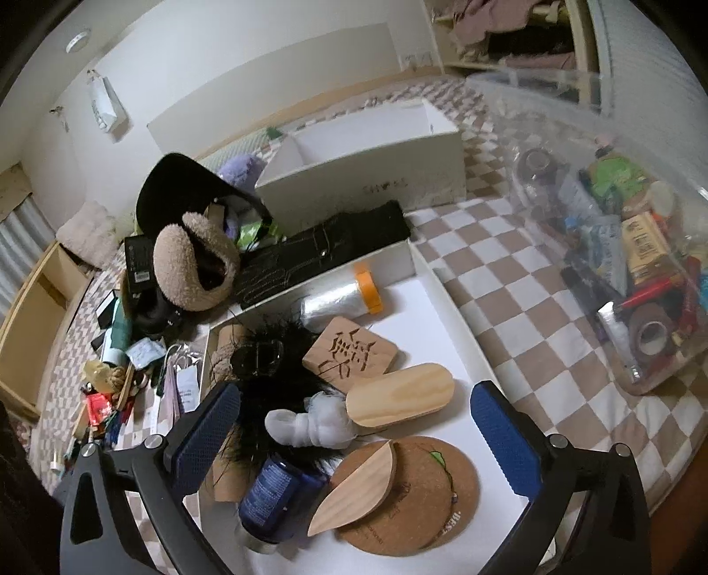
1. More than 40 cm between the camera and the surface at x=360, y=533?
No.
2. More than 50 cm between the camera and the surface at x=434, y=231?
No.
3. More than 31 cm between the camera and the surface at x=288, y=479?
No.
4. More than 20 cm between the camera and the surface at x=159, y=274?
Yes.
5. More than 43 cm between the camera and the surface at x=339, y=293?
No.
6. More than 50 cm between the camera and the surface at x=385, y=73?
Yes.
